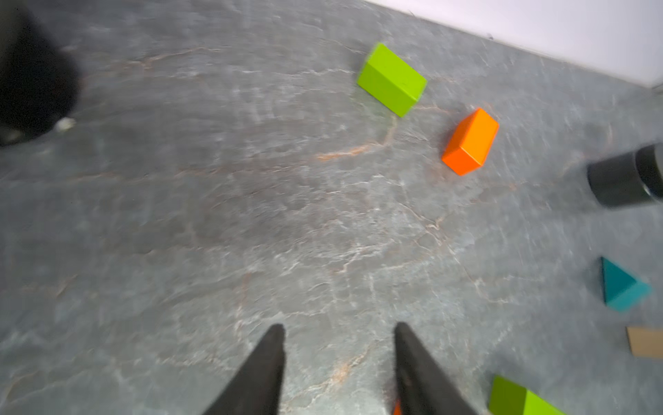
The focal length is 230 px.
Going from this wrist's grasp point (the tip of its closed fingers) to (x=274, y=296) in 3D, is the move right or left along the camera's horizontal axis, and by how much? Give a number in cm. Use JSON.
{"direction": "left", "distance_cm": 4.6}

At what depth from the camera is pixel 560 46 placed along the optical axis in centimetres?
36.1

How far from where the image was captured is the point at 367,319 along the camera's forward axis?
0.636 feet

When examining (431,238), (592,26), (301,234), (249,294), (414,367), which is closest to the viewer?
(414,367)

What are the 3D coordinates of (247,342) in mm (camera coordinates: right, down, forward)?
(-62, 92, 167)

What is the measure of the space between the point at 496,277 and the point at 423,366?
0.22 m

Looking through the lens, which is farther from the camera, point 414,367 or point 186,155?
point 186,155

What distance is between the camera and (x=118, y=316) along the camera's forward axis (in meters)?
0.15

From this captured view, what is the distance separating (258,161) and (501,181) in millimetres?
271

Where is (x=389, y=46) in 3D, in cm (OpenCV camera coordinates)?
(6.4, -17.2, 27.0)

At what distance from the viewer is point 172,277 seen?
0.534ft

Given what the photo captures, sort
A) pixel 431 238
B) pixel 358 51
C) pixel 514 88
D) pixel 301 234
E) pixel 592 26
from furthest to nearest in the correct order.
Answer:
1. pixel 592 26
2. pixel 514 88
3. pixel 358 51
4. pixel 431 238
5. pixel 301 234

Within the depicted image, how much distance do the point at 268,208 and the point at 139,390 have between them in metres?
0.13

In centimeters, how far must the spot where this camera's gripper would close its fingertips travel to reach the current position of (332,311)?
9.7

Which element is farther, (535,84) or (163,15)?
(535,84)

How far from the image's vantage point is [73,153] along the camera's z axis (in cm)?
16.2

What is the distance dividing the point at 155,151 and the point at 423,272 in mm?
243

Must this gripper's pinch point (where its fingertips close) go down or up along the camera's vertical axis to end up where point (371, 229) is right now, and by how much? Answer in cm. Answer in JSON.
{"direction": "up", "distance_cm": 2.9}

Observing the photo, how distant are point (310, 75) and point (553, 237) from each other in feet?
1.07

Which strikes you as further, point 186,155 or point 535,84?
point 535,84

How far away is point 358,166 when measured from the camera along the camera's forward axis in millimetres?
224

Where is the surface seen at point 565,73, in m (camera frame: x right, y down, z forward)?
(0.364, -0.194, 0.366)

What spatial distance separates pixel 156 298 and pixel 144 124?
12.2 centimetres

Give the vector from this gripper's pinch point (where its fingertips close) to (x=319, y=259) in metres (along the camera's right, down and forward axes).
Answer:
(-0.012, -0.008, 0.099)

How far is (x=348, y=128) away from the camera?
23.0 centimetres

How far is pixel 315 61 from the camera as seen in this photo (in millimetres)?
236

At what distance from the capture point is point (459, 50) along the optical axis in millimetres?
305
